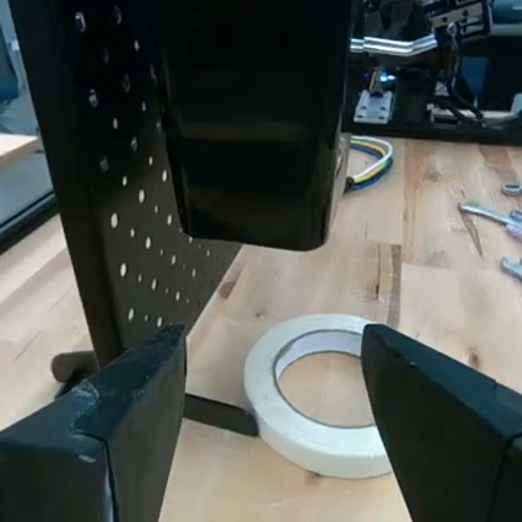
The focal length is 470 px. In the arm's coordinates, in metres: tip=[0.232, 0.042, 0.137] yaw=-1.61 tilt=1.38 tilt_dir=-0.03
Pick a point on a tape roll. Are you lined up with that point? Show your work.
Tape roll: pixel (340, 451)
Going straight down, the gripper lands: below the image
Gap right in the image ≈ 0.034 m
Gap up in the image ≈ 0.072 m
Image right, in the arm's axes = (cos(yaw), sin(yaw)) = (cos(-1.61), sin(-1.61)) = (-0.039, -0.999)
Image up, in the arm's axes = (-sin(yaw), cos(yaw)) = (0.999, -0.039)
Move = gap right × image right + gap up × image up = 0.034 × (-0.039, -0.999) + 0.072 × (0.999, -0.039) = (0.071, -0.037) m
Goal = tip + move = (0.232, 0.042) + (0.071, -0.037) = (0.303, 0.005) m
Length of the move = √(0.071² + (-0.037)²) = 0.080 m
Lined up (within 0.02 m)? 0.080 ≥ 0.02, so no
